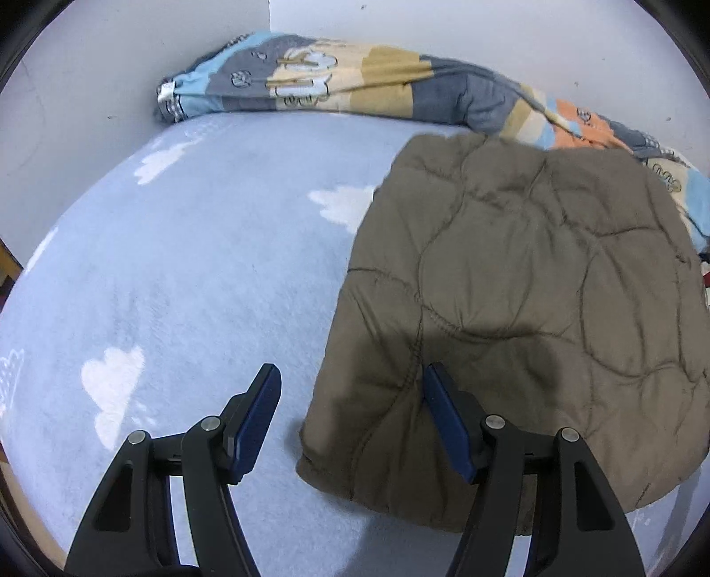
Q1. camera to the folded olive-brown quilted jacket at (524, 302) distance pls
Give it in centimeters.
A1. I'd say 11.4 centimeters.

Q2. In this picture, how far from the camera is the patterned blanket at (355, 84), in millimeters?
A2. It's about 382 millimeters away.

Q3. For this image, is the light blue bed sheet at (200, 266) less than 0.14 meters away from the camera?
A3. no

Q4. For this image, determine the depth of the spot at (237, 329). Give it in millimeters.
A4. Close to 192 millimeters.

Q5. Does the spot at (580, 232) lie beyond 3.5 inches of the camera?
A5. yes

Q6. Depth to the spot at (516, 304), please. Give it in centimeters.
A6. I'd estimate 11.4 centimeters.

